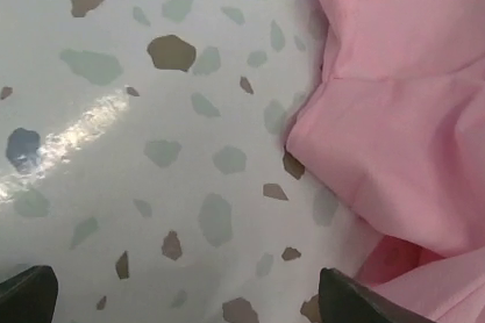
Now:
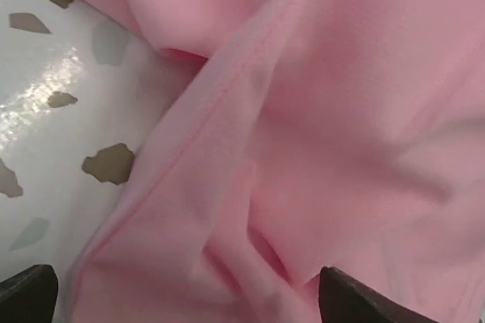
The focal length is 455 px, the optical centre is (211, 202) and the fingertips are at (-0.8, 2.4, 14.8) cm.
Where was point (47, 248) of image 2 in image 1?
out of view
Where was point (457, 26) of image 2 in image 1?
out of view
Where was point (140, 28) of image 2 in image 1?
[355, 203]
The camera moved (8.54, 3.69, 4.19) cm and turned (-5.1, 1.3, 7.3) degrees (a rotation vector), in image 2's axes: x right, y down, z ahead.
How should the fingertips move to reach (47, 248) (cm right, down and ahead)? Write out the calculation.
In image 1: out of view, so can't triangulate
Depth ≈ 15.3 cm
Right of the camera = (x - centre x) * depth / focal length = (47 - 211) * 15.3 / 455 = -5.5 cm
Down from the camera = (y - centre y) * depth / focal length = (248 - 202) * 15.3 / 455 = 1.5 cm
From the fingertips = (right, down, depth) - fingertips = (-5.5, 1.5, 15.3) - (-0.8, 2.4, 14.8) = (-4.7, -0.9, 0.5) cm
Between the fingers? maybe
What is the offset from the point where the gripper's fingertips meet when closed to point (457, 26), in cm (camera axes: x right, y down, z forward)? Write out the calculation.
In image 1: out of view, so can't triangulate
Depth ≈ 12.8 cm
Right of the camera = (x - centre x) * depth / focal length = (457 - 211) * 12.8 / 455 = 6.9 cm
Down from the camera = (y - centre y) * depth / focal length = (26 - 202) * 12.8 / 455 = -5.0 cm
From the fingertips = (right, down, depth) - fingertips = (6.9, -5.0, 12.8) - (-0.8, 2.4, 14.8) = (7.7, -7.4, -2.0) cm
Between the fingers? no
